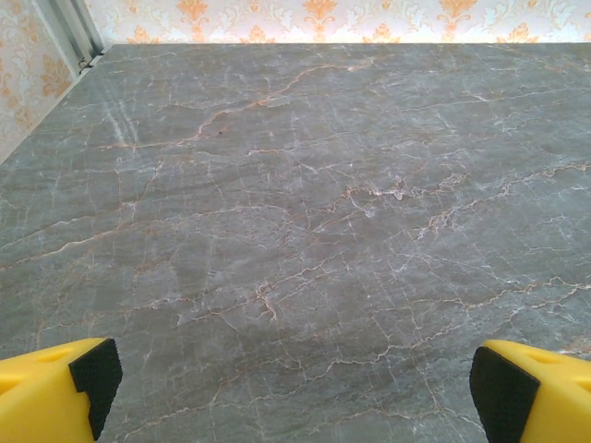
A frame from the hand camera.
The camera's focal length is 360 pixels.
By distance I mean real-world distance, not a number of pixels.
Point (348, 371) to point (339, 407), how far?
Roughly 1.6cm.
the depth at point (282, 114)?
Roughly 29.9cm.
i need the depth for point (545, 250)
Roughly 20.0cm.
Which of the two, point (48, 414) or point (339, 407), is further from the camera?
Point (339, 407).
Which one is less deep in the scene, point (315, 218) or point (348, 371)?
Point (348, 371).
